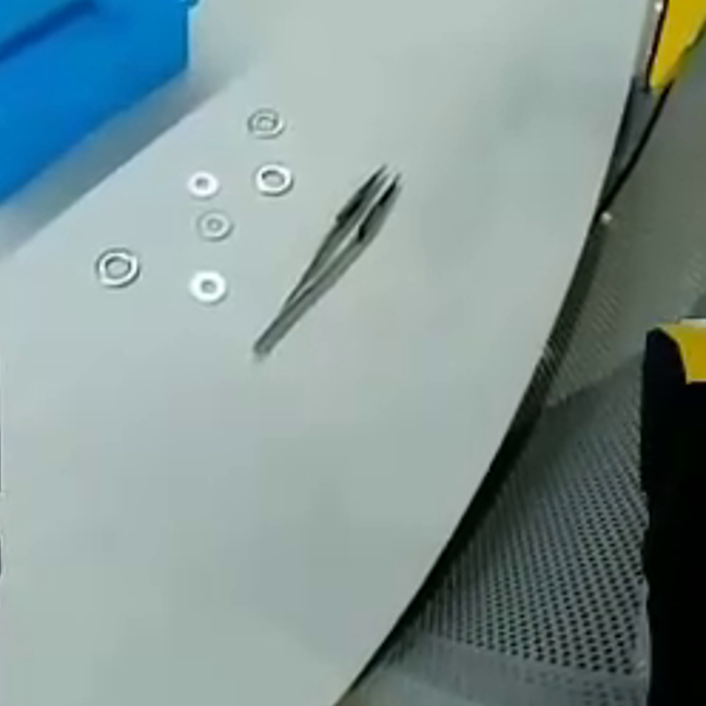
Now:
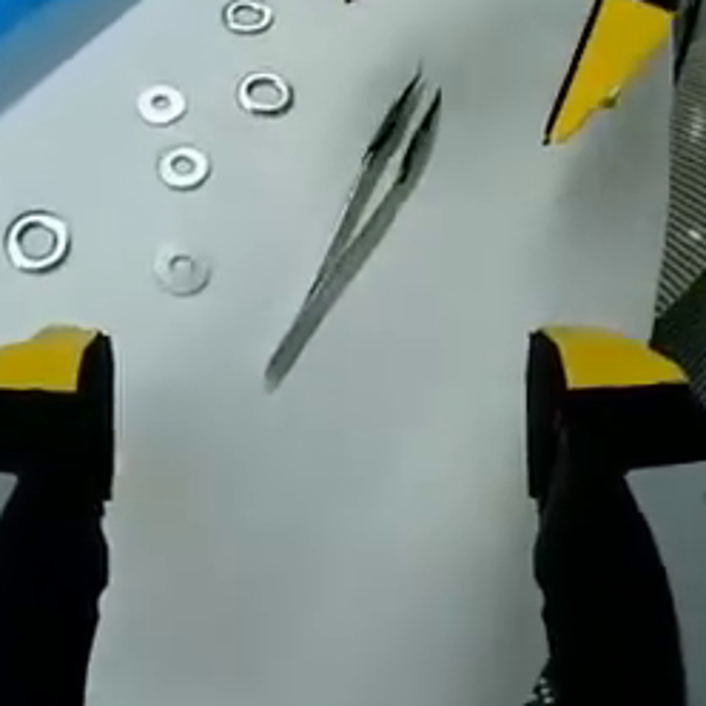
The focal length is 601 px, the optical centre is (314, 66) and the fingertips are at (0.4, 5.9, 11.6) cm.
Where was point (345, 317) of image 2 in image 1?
[313, 323]
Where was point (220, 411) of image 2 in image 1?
[225, 374]
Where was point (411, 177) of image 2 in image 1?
[368, 236]
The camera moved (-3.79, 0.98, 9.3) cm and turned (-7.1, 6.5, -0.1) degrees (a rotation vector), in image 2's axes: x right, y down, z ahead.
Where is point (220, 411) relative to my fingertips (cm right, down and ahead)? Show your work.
In image 1: (225, 374)
Lens distortion: large, but it has little effect on this depth
Without the rotation = (225, 374) rotated by (7.1, -6.5, 0.1) degrees = (160, 291)
Shift in y = 291 - 411 = -120 px
Pixels from centre = 291 - 66 = 225 px
Depth = (focal length * move down - pixels from centre * move ahead) / shift = (601 * 0.98 - 225 * 9.3) / (-120) = (588.98 - 2092.5) / (-120) = -1503.52 / (-120) = 12.5 cm
Right of the camera ≈ -2.2 cm
Down from the camera ≈ 8.2 cm
Offset = (right, down, depth) - fingertips = (-2.2, 8.2, 12.5) - (0.4, 5.9, 11.6) = (-2.6, 2.3, 0.9) cm
Between the fingers? no
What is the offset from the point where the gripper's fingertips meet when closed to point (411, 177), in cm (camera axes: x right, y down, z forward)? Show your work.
In image 1: (368, 236)
Lens distortion: small
Without the rotation = (368, 236) rotated by (7.1, -6.5, 0.1) degrees = (299, 157)
Shift in x = 299 - 411 = -112 px
Pixels from centre = 299 - 314 = -15 px
Depth = (focal length * move right - pixels from centre * move ahead) / shift = (601 * (-3.79) - (-15) * 9.3) / (-112) = (-2277.79 - (-139.5)) / (-112) = -2138.29 / (-112) = 19.1 cm
Right of the camera = (x - centre x) * depth / focal length = (411 - 314) * 19.1 / 601 = 3.1 cm
Down from the camera = (y - centre y) * depth / focal length = (177 - 66) * 19.1 / 601 = 3.5 cm
Offset = (right, down, depth) - fingertips = (3.1, 3.5, 19.1) - (0.4, 5.9, 11.6) = (2.7, -2.4, 7.5) cm
Between the fingers? no
